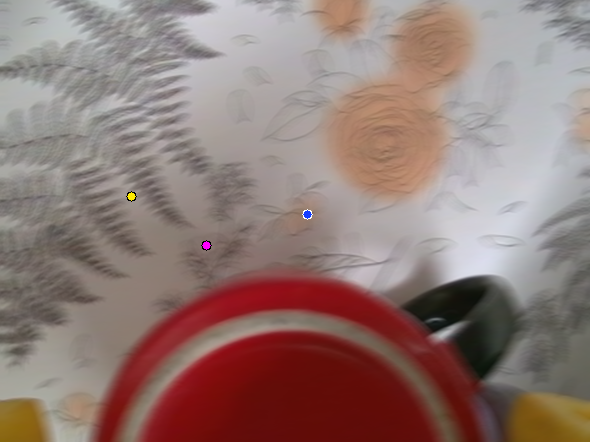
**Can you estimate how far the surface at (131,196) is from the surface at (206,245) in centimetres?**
3.4 cm

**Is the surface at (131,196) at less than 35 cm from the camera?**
Yes

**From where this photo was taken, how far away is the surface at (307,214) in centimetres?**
18.1 cm

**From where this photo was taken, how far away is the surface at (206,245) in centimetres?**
17.8 cm

